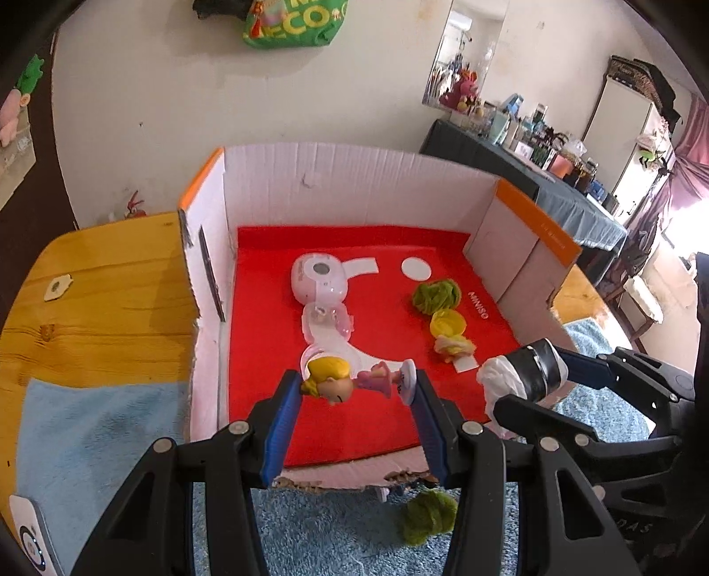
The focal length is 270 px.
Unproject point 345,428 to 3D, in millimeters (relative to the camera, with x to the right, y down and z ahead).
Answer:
(-6, 75, 158)

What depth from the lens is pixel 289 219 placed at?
0.239 meters

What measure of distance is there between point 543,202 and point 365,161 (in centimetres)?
77.1

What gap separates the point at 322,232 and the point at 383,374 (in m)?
0.180

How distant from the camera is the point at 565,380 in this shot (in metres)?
0.124

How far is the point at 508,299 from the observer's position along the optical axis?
25.6 centimetres

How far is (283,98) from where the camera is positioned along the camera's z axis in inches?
32.19

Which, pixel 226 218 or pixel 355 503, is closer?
pixel 355 503

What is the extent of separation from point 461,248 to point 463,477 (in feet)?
0.957

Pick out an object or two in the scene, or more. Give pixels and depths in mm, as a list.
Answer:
- doll figurine [350, 381]: 115 mm
- green pom-pom [434, 294]: 223 mm

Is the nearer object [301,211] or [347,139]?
[301,211]

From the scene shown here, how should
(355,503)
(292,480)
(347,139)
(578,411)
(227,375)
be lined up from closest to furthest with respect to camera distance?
(292,480)
(355,503)
(227,375)
(578,411)
(347,139)

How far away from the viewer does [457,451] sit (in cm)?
6.9

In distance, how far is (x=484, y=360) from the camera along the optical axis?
212 mm

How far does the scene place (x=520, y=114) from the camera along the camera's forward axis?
0.970 meters

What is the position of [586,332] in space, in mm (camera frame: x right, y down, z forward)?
(319, 35, 273)

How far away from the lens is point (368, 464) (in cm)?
13.6

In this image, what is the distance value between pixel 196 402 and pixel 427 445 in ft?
0.359
